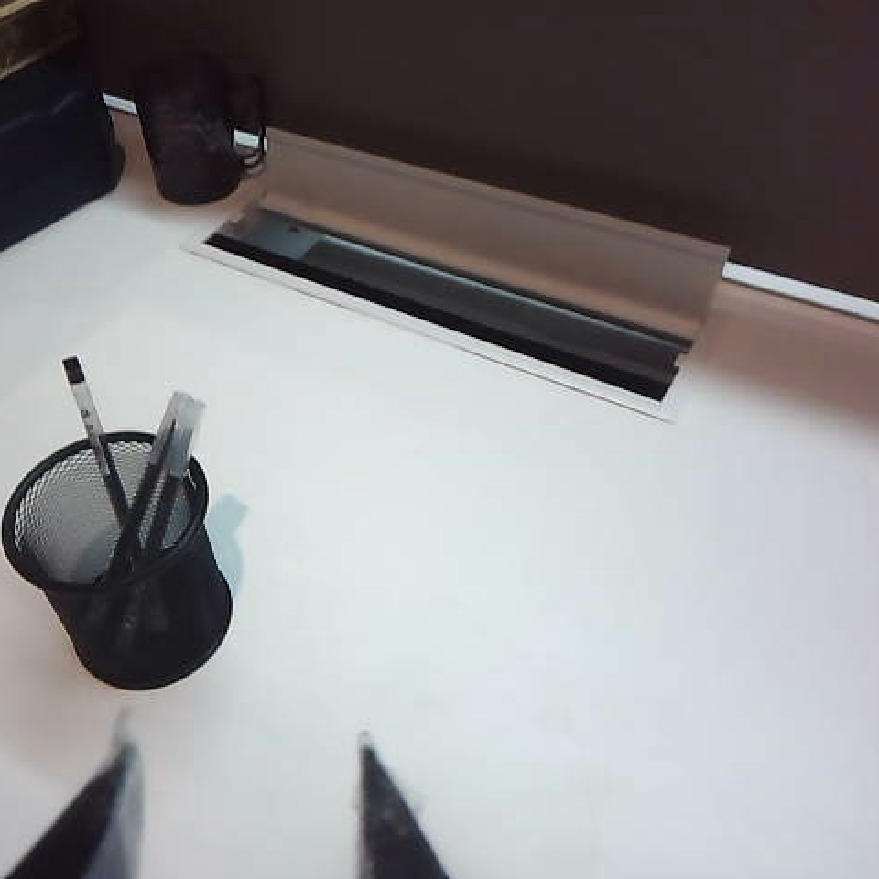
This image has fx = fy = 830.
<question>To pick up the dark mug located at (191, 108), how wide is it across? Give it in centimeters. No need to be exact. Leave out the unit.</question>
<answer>10</answer>
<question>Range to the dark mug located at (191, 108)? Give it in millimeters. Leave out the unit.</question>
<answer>660</answer>
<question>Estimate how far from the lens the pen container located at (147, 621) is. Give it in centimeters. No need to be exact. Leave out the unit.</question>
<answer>38</answer>
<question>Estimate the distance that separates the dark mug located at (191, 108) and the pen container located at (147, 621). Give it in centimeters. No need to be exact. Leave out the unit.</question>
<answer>44</answer>
